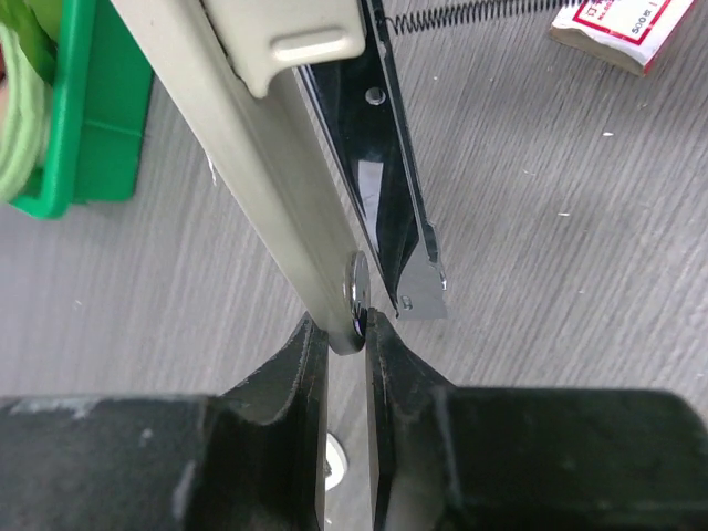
The camera is separated from the spot at (66, 272) by 350mm.
From the lens, the spot at (476, 295) is about 198mm away.
Measured from the camera, the spot at (428, 240) is 124mm away.
For the spot at (478, 242) versus the spot at (66, 357), the deeper object is the spot at (66, 357).
Looking at the spot at (351, 502) and the spot at (648, 341), the one further back is the spot at (351, 502).
A straight line from the spot at (351, 502) to the spot at (478, 242) would be 156mm long.
